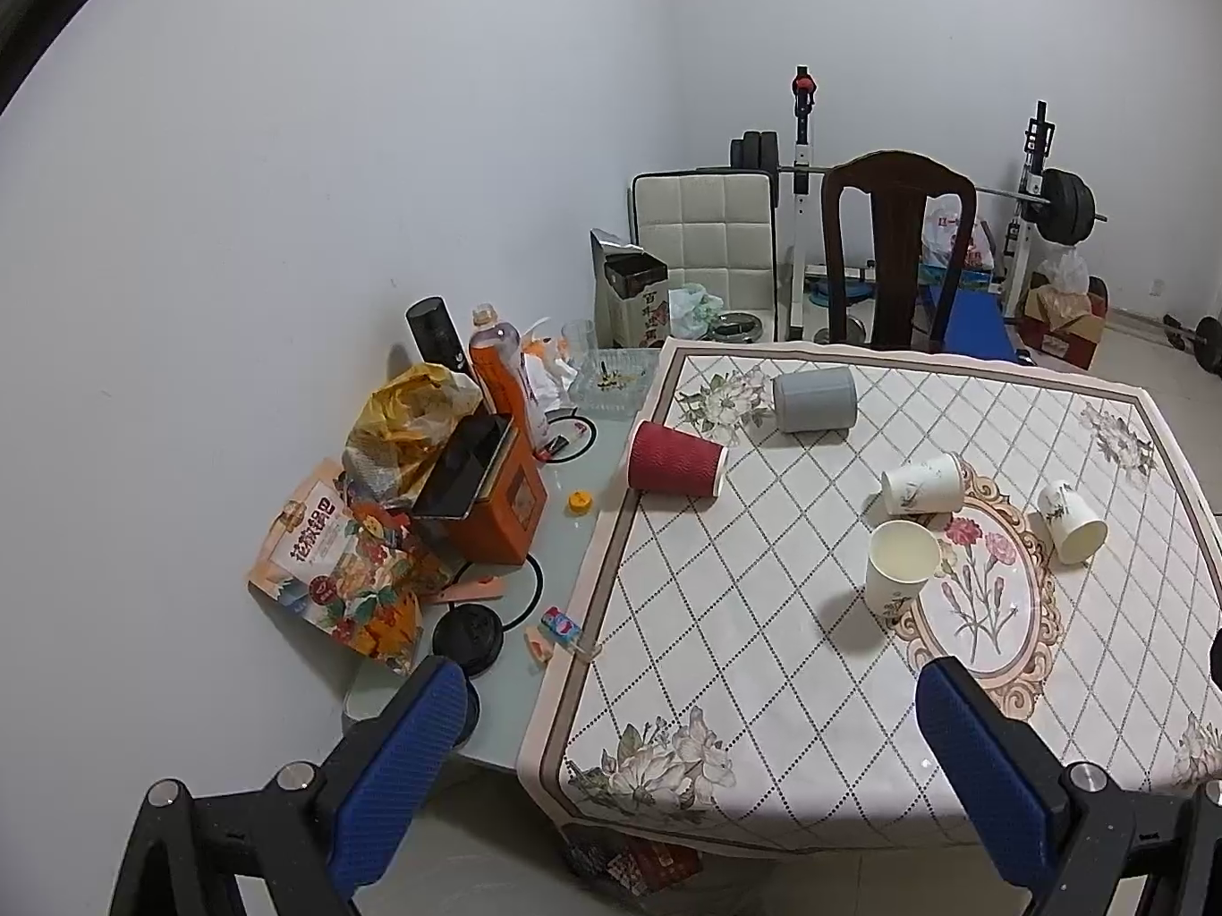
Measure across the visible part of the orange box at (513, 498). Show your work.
Physical span ≈ 14.8 cm
Edge pixels: (473, 561), (537, 461)
Span in pixels = √((537 - 473)² + (561 - 461)²) = 119 px
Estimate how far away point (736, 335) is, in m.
1.477
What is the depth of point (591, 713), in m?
0.515
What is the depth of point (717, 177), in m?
1.367
